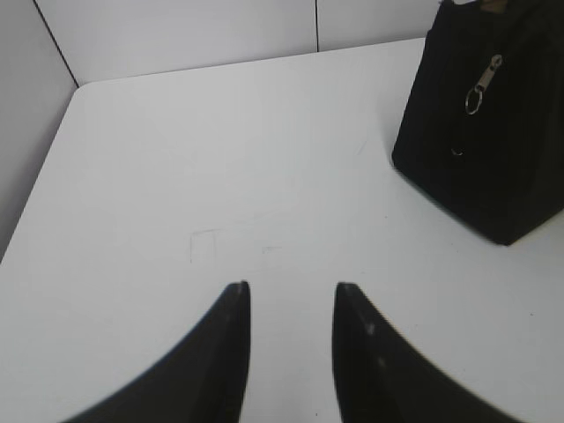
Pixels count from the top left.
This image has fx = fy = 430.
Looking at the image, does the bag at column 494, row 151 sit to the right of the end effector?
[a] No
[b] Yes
b
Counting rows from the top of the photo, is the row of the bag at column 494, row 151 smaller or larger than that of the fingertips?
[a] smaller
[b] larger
a
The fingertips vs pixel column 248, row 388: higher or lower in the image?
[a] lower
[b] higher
b
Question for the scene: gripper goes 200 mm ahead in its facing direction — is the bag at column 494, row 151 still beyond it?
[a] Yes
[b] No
a
